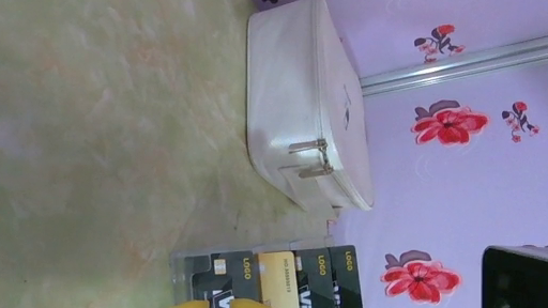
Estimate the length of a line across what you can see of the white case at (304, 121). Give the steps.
Actual span ≈ 25.9 cm
Endpoints: (291, 3), (315, 210)
Span in pixels = √((315 - 291)² + (210 - 3)²) = 208 px
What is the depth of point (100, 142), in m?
0.265
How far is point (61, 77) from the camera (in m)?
0.244
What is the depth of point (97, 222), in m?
0.253
